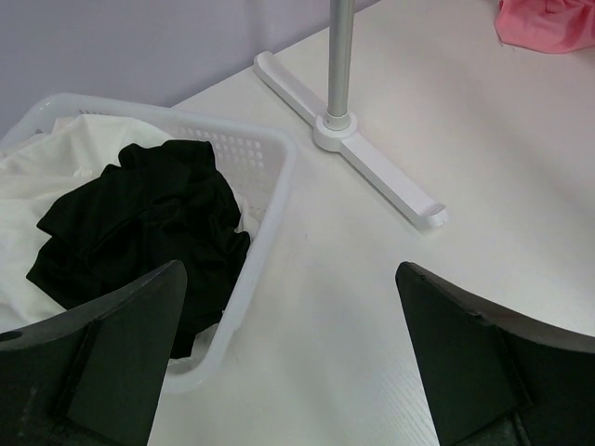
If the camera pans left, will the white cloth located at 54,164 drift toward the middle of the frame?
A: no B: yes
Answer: B
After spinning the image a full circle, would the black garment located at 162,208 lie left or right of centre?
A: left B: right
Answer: A
